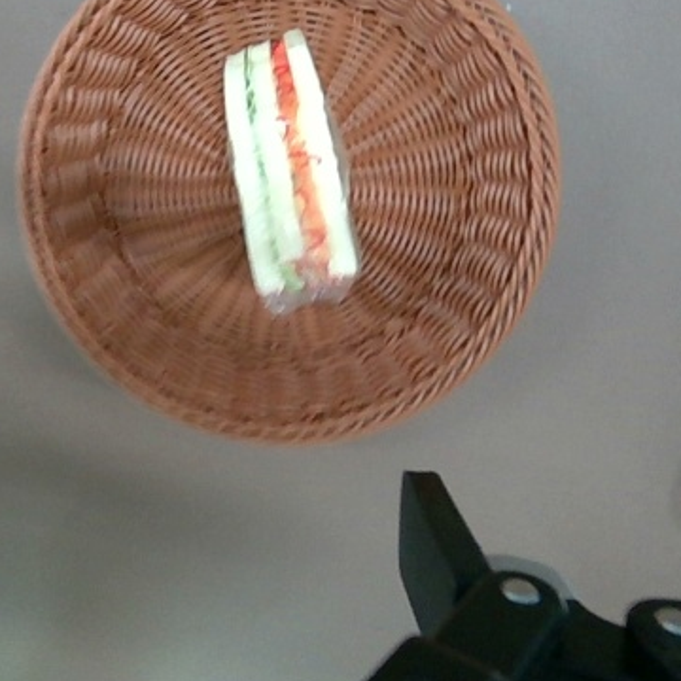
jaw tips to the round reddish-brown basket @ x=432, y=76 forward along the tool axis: 28 centimeters
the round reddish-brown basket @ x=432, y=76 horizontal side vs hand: right
